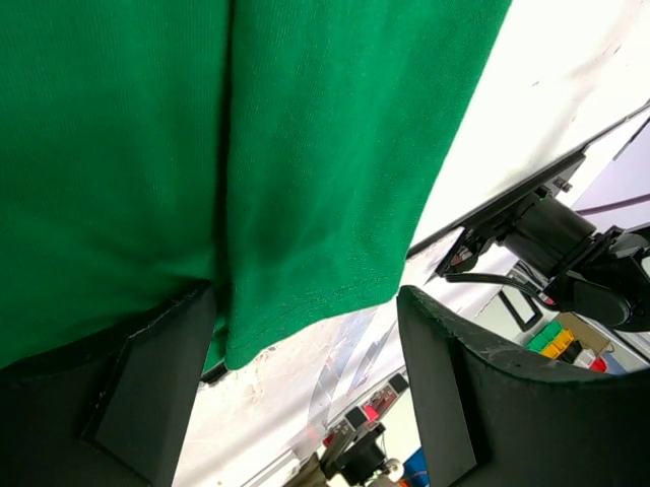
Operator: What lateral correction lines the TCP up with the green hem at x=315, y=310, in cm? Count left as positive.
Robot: -0.4
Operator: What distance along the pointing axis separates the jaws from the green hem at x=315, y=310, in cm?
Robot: 2.0
